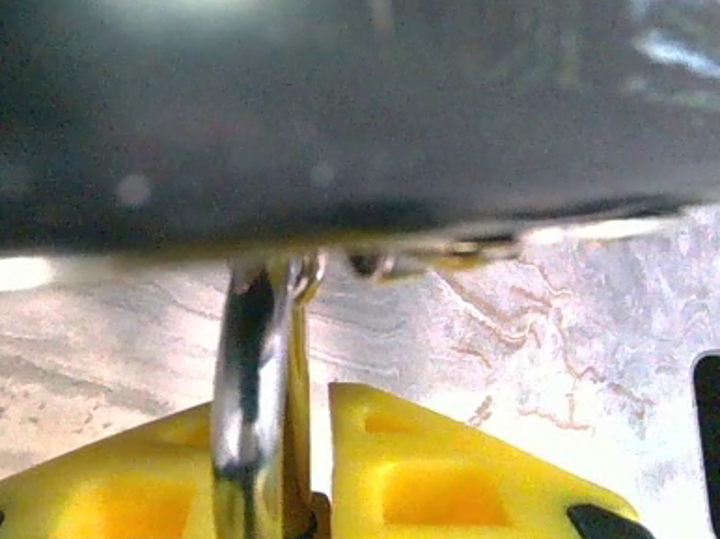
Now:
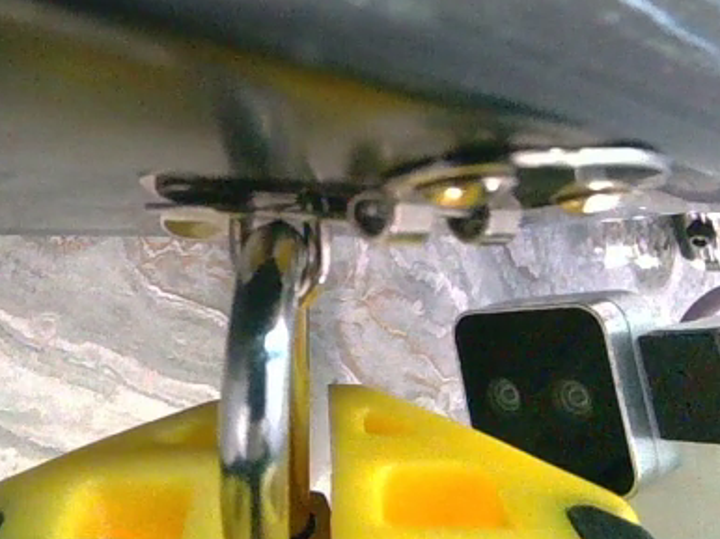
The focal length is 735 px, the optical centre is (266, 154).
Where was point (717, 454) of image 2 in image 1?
out of view
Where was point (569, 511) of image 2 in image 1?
on the gripper
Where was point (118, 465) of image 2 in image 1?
on the gripper
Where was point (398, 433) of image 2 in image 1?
on the gripper
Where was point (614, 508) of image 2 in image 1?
on the gripper
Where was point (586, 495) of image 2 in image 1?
on the gripper
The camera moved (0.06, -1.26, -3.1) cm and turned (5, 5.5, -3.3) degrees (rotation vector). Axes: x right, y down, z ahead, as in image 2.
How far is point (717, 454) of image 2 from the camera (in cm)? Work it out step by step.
Same point in image 1: out of view, so can't triangulate
Depth ≈ 15.1 cm
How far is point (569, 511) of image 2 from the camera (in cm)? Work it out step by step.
Same point in image 1: it moves with the camera, so can't triangulate
Depth ≈ 6.0 cm
